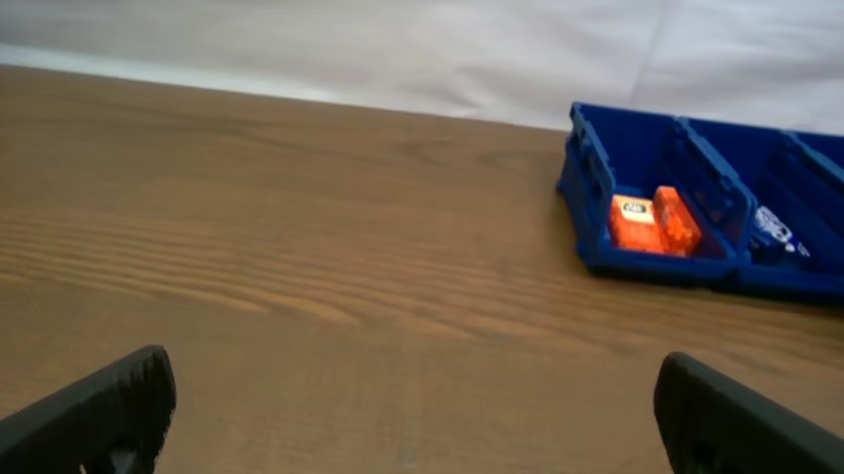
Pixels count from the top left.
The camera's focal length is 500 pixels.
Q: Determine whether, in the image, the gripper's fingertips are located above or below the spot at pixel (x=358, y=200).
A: Below.
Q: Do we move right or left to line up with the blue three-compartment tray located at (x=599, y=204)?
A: Right.
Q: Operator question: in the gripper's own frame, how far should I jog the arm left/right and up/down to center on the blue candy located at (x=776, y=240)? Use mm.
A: 262 mm to the right; 120 mm down.
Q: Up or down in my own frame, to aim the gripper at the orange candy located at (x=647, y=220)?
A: Down.
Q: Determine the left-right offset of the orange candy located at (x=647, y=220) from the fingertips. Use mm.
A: 175 mm to the right.
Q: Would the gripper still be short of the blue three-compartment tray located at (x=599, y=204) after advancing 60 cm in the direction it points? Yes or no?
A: No.
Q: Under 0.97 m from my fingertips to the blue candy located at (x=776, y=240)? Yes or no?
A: Yes.
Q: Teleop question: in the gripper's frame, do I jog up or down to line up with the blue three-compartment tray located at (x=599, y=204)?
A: Down.
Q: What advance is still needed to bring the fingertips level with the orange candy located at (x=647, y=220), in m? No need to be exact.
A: Roughly 0.29 m.
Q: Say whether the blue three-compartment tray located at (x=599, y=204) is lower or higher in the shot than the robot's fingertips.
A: Higher.
